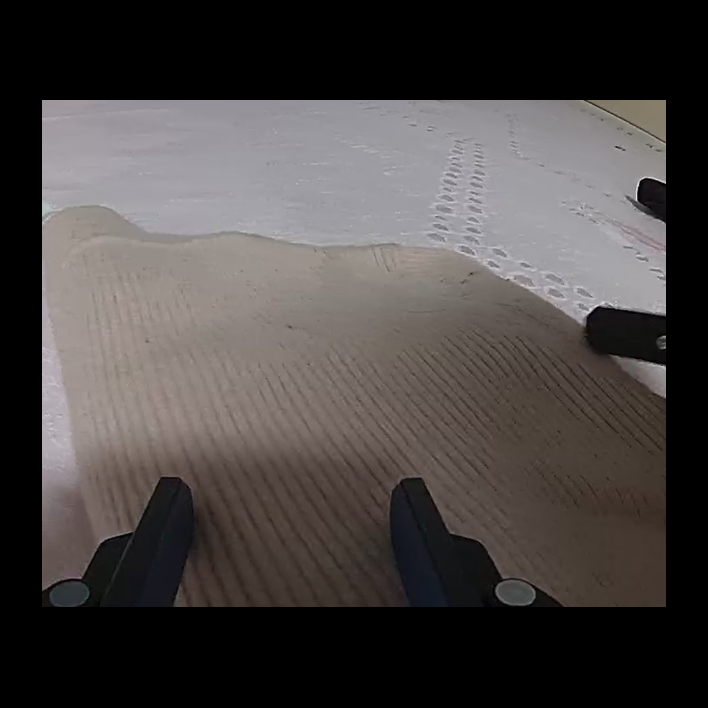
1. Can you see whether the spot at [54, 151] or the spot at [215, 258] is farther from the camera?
The spot at [54, 151]
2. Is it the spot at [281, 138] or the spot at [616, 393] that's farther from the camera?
The spot at [281, 138]
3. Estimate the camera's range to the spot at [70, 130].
Around 47.1 centimetres
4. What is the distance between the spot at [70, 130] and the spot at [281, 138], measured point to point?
Around 22.6 centimetres
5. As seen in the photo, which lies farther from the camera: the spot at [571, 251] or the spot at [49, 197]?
The spot at [571, 251]
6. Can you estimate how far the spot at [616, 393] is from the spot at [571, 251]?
Around 31.2 centimetres
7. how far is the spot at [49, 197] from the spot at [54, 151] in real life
Around 10.9 centimetres
